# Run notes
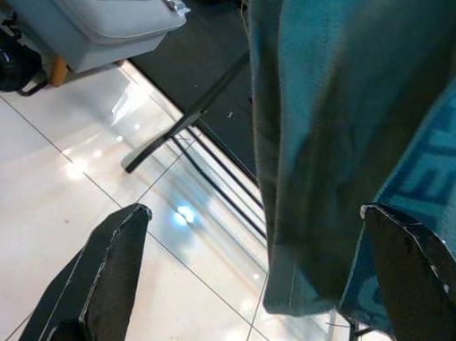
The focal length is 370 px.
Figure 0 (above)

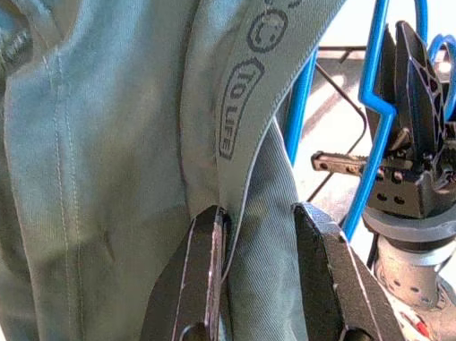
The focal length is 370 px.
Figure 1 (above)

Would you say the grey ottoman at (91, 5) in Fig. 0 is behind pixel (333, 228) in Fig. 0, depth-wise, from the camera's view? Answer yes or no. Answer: Yes.
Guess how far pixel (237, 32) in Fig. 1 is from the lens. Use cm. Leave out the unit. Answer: 10.3
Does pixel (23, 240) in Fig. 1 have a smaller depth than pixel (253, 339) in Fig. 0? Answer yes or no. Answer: Yes.
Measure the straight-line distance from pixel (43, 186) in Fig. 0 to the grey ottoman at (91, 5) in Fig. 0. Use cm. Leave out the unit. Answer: 47.8
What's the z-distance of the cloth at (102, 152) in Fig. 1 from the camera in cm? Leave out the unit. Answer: 11.2
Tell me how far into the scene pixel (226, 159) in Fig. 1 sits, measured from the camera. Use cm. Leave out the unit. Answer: 10.4
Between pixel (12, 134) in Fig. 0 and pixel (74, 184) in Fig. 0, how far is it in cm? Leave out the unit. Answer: 20.1
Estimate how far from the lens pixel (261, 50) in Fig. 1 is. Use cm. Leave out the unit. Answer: 9.6
